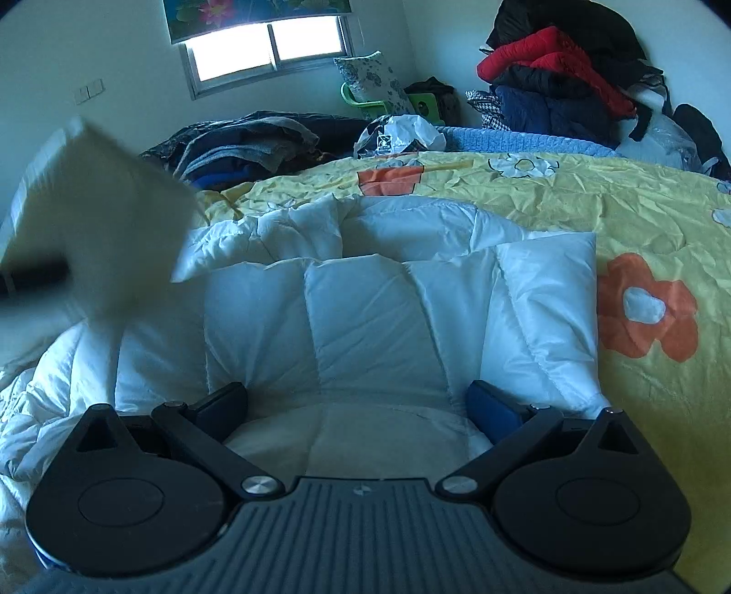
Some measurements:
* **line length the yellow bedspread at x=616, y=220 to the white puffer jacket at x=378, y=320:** 25.9 cm
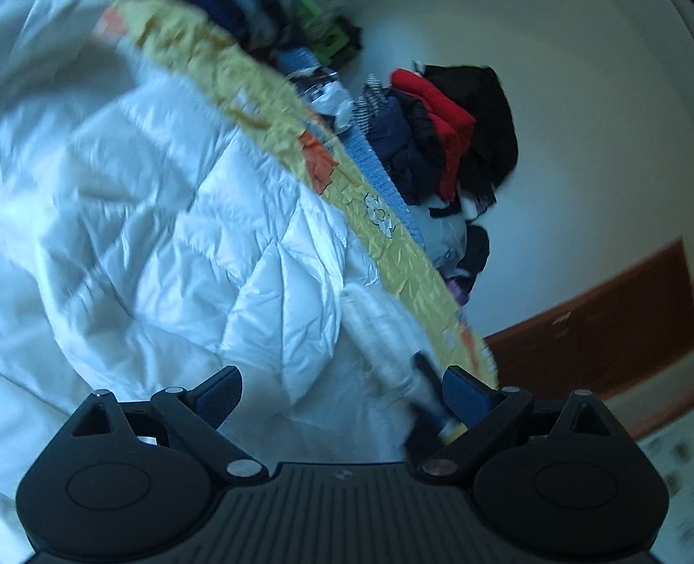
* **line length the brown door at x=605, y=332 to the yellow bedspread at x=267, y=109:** 242.1 cm
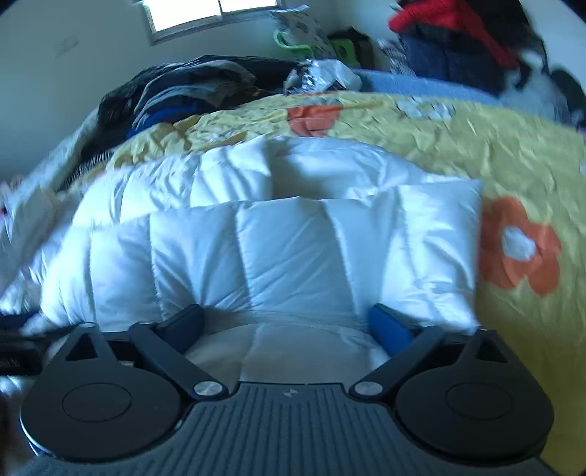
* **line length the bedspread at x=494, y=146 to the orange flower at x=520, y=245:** 18.0 cm
